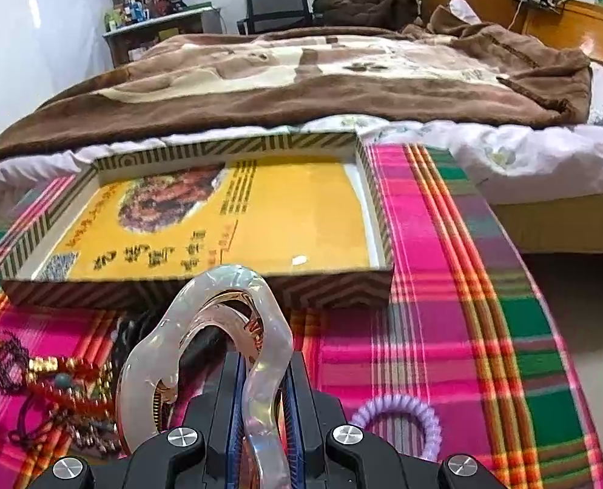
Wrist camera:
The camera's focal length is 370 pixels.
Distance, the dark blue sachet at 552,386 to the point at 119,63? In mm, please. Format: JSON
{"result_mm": null}

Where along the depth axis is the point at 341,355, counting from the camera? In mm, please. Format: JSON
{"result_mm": 217}

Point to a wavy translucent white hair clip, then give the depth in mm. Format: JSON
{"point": [257, 434], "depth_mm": 93}

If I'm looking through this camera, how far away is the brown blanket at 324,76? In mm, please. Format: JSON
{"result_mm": 887}

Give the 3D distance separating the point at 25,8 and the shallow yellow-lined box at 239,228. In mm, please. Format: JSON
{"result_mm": 2036}

